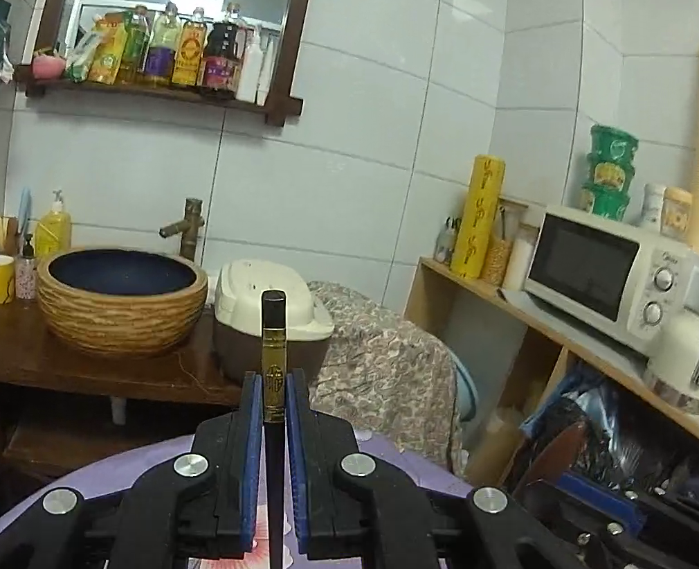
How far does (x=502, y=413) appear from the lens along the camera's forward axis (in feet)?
3.902

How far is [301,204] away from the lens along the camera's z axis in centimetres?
119.8

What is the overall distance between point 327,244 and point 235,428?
118.6cm

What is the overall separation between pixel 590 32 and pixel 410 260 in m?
0.975

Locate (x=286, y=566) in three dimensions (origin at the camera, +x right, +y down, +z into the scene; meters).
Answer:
(-0.059, 0.326, 0.411)

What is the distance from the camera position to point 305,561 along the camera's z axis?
427 millimetres

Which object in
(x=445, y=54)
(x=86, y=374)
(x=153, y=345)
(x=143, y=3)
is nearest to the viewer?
(x=86, y=374)

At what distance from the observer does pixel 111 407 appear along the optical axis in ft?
3.011

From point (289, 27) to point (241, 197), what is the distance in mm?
497

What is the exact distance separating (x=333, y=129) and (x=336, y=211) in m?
0.241

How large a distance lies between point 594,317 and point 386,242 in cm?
68.7

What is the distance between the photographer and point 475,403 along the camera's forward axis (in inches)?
47.46

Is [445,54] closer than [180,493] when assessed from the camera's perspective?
No

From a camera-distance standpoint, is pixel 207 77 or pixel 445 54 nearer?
pixel 207 77

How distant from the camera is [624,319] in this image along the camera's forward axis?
0.794 metres

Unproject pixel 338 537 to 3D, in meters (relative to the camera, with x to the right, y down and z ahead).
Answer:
(0.000, 0.044, 0.065)

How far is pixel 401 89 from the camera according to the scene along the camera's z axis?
3.936ft

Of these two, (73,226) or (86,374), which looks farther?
(73,226)

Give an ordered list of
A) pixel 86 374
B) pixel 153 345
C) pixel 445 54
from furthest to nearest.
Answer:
pixel 445 54 > pixel 153 345 > pixel 86 374

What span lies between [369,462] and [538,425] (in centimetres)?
90.7

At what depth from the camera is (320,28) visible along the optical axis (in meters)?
1.051

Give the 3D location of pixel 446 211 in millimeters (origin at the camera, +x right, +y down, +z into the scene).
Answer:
(332, -242, 1396)

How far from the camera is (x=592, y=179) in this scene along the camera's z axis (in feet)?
3.161
